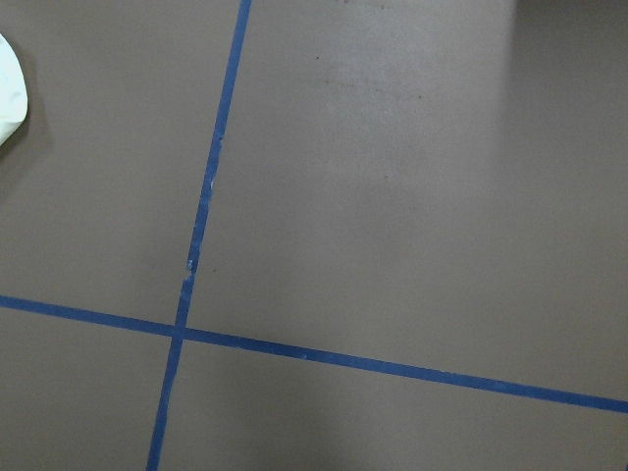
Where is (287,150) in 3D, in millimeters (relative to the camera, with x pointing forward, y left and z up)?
(408, 24, 75)

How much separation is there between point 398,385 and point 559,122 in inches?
10.79

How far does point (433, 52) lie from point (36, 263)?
1.322 feet

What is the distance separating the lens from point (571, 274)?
15.54 inches

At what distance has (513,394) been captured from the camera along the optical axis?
0.387 m

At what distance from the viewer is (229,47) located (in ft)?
1.367

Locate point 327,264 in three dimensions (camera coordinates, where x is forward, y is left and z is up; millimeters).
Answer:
(398, -11, -27)

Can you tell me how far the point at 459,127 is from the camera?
407 mm

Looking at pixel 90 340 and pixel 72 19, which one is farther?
pixel 72 19

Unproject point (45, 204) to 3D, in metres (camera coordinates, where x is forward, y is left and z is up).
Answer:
(0.406, 0.242, 0.026)

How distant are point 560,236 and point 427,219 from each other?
117mm

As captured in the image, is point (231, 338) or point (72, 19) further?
point (72, 19)

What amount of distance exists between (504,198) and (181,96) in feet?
1.000

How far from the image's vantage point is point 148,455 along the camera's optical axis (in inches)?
15.16

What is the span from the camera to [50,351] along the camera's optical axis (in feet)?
1.292

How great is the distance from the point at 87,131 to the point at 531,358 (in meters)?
0.440

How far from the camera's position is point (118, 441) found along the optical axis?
1.267ft

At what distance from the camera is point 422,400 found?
0.387 metres

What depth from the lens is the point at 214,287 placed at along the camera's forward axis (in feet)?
1.304

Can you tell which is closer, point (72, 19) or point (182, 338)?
point (182, 338)

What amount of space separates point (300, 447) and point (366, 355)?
3.76 inches
